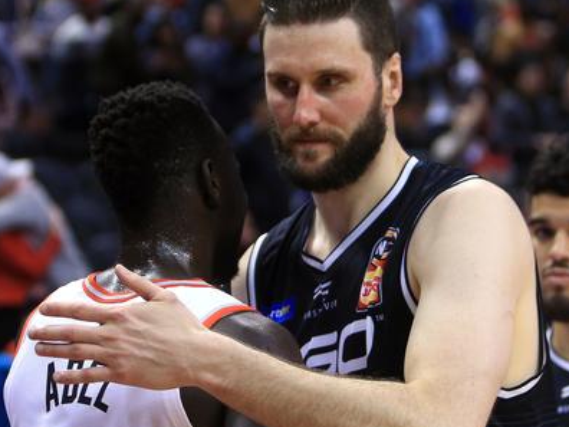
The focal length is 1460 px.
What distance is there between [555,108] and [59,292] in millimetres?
13408

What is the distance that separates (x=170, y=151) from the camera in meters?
3.40

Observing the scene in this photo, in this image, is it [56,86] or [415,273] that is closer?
[415,273]

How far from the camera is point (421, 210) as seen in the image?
362 cm

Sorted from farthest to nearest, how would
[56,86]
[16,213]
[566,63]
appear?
[566,63], [56,86], [16,213]

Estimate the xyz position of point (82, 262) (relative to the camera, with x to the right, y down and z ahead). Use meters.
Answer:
(-1.52, 0.37, 11.00)

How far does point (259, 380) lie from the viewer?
3.01 meters

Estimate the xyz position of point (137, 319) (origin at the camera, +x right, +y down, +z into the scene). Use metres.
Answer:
(-0.30, 0.22, 2.99)

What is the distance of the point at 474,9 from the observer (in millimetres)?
19113

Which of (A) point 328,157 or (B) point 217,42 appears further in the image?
(B) point 217,42

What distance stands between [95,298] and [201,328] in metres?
0.38

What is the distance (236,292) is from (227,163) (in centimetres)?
78

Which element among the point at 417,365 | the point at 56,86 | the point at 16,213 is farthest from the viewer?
the point at 56,86

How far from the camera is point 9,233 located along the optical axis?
33.2ft

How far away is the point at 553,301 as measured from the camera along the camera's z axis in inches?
205

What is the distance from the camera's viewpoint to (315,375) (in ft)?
10.1

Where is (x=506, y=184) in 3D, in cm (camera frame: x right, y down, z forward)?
(208, -27, 1370)

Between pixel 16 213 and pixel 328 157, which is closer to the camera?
pixel 328 157

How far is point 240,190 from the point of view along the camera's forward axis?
3.54 m

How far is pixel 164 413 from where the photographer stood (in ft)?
10.3

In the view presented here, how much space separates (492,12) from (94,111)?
6.88 meters

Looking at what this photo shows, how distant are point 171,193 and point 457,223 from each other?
676mm

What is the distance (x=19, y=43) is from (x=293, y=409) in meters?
13.5
